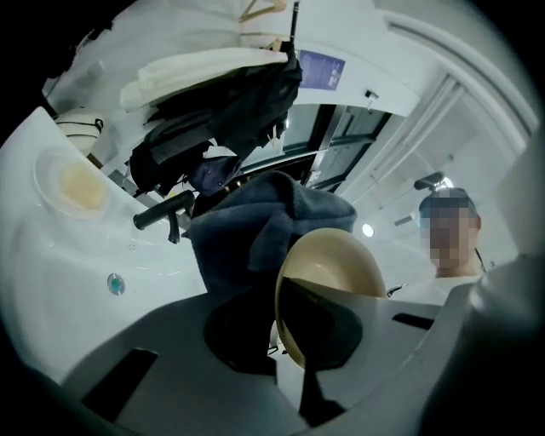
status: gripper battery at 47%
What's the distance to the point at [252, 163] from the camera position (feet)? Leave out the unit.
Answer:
5.8
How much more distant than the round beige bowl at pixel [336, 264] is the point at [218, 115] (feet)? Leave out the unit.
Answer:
0.9
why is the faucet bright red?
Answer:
the faucet isn't red, it's black.
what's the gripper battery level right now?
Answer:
47%
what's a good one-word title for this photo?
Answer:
washroom
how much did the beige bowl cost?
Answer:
can't tell from the photo
